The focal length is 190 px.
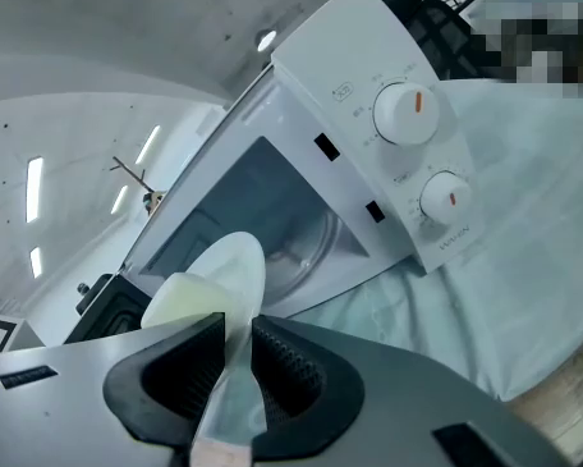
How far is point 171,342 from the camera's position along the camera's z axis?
0.206 ft

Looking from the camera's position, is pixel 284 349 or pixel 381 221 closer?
pixel 284 349

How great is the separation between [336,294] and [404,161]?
0.614 ft

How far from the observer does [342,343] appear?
2.98 inches

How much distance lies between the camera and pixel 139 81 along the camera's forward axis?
1.042 metres

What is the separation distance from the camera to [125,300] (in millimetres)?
217

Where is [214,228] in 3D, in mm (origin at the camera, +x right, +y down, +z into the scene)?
(-195, -11, 461)

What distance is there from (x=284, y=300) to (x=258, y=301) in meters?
0.164

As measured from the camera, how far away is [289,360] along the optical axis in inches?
3.01

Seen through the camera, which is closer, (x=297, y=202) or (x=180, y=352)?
(x=180, y=352)

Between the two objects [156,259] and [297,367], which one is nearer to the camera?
[297,367]

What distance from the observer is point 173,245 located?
326 mm

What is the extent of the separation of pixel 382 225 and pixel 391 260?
0.057 m

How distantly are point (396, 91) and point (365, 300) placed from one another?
0.218 metres

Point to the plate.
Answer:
(228, 274)

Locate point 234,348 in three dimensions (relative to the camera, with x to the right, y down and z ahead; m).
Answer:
(-0.031, 0.071, 0.106)

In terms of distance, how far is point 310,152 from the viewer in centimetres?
14.9

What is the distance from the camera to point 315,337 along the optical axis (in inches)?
3.20
